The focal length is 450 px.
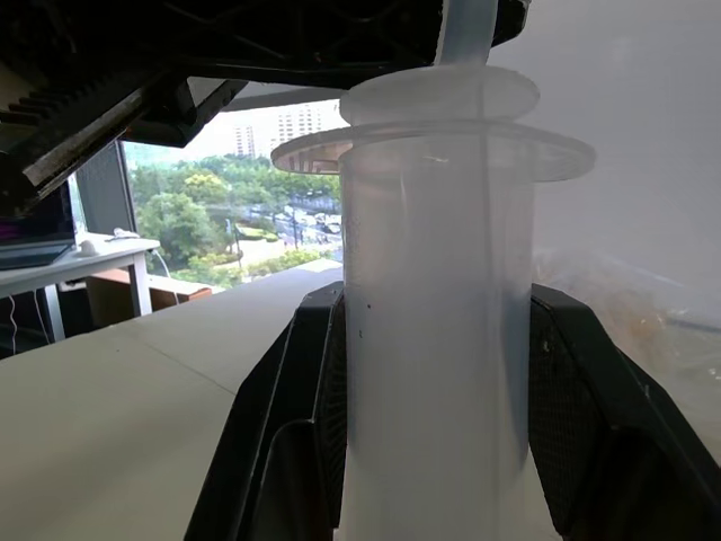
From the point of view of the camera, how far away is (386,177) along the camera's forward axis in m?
0.076

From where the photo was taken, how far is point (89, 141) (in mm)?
87

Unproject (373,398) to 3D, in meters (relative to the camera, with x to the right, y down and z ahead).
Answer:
(0.004, 0.024, 0.082)

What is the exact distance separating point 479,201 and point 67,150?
7.5cm

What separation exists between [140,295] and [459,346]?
1026 mm

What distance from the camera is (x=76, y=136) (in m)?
0.083

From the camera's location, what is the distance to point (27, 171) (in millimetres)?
75

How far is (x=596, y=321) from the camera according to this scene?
0.073 m

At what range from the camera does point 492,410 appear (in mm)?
78

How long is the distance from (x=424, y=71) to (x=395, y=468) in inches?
2.72

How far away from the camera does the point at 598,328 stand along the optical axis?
2.80 inches

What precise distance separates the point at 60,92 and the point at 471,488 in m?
0.108

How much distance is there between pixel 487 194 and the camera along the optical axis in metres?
0.073

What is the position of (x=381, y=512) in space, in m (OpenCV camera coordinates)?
(0.005, 0.045, 0.082)
